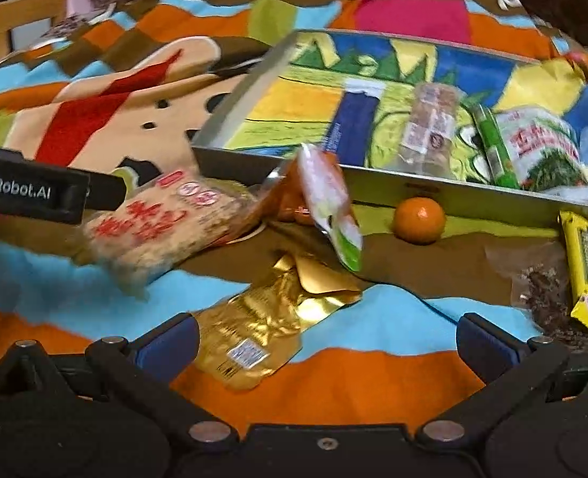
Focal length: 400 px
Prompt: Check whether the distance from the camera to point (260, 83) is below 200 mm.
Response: No.

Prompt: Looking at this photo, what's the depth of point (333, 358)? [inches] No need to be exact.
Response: 6 in.

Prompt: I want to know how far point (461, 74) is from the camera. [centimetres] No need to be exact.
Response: 38 cm.

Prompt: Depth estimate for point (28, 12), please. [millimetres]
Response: 518 mm.

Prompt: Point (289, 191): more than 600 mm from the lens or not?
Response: No.

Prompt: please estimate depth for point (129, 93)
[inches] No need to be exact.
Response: 14 in.

